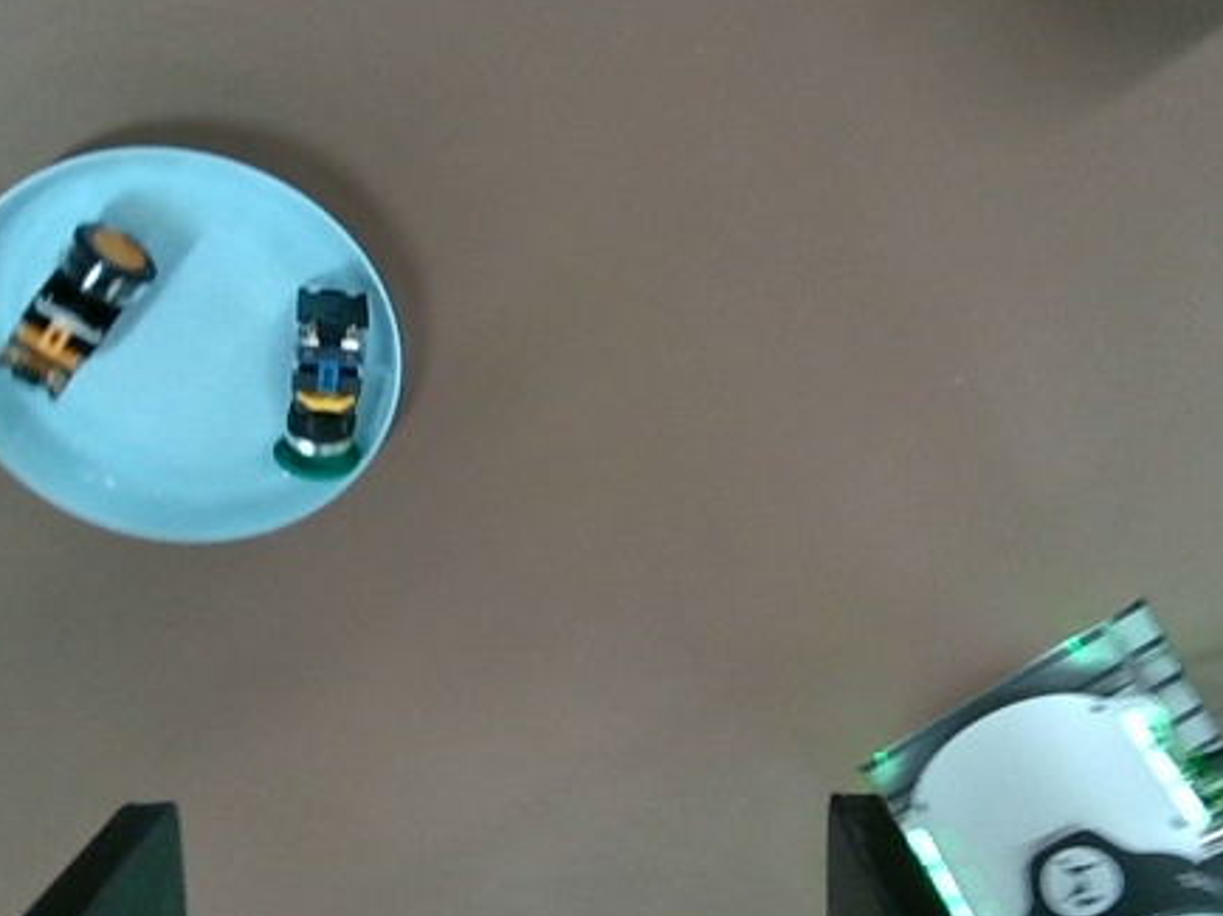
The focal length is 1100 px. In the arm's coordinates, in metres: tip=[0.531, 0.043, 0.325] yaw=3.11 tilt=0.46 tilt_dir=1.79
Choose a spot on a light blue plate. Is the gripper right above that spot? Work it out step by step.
Light blue plate: pixel (156, 446)
Where the gripper would land: (451, 148)
Gap right in the picture ≈ -0.144 m
Gap up in the picture ≈ -0.129 m
Picture right, in the arm's axes = (cos(yaw), sin(yaw)) = (cos(3.11), sin(3.11)) = (-1.000, 0.032)
Picture up, in the arm's axes = (-sin(yaw), cos(yaw)) = (-0.032, -1.000)
Move = gap right × picture right + gap up × picture up = -0.144 × (-1.000, 0.032) + (-0.129) × (-0.032, -1.000) = (0.148, 0.124) m
Goal = tip + move = (0.531, 0.043) + (0.148, 0.124) = (0.679, 0.167) m
Length of the move = √(0.148² + 0.124²) = 0.193 m
Lined up (within 0.02 m)? 0.193 ≥ 0.02, so no
